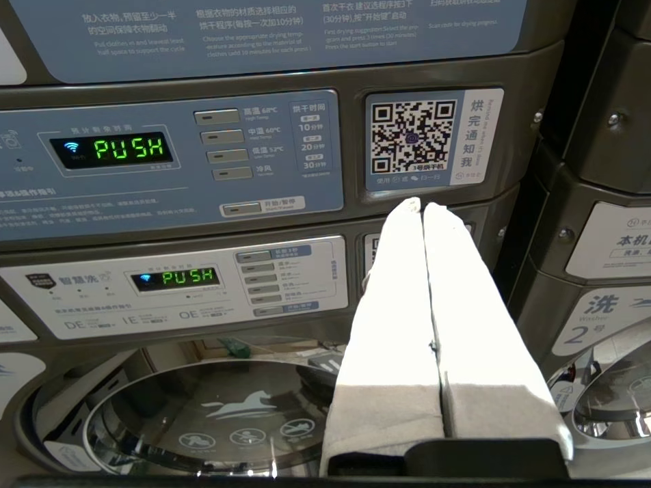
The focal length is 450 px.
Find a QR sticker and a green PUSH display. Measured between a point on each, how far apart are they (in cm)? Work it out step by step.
QR sticker: at (414, 135), depth ≈ 33.7 cm
Green PUSH display: at (128, 147), depth ≈ 30.1 cm
Difference across the image ≈ 19.6 cm
Depth difference = 33.7 - 30.1 = 3.6 cm
Distance = √(difference across the image² + depth difference²) = √(19.6² + 3.6²) = 19.9 cm
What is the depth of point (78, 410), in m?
0.57
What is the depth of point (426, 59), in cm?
29.5
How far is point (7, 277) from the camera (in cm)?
37.1
